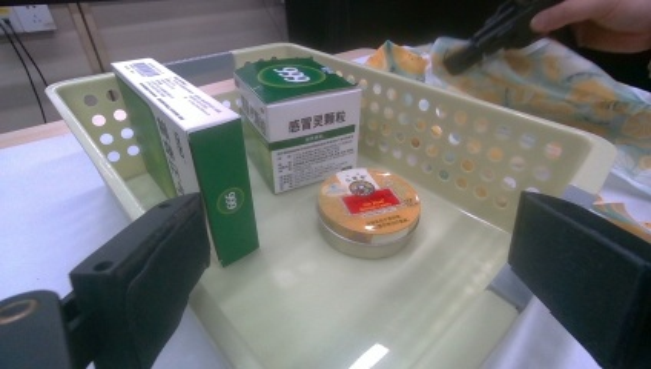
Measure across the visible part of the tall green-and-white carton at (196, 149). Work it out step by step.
Physical size: about 14.0 cm
Opposite edges: (165, 66), (238, 259)
Size in pixels = sqrt((238 - 165)^2 + (259 - 66)^2) = 206 px
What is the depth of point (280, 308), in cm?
18.5
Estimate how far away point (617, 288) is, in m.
0.062
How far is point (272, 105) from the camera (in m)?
0.224
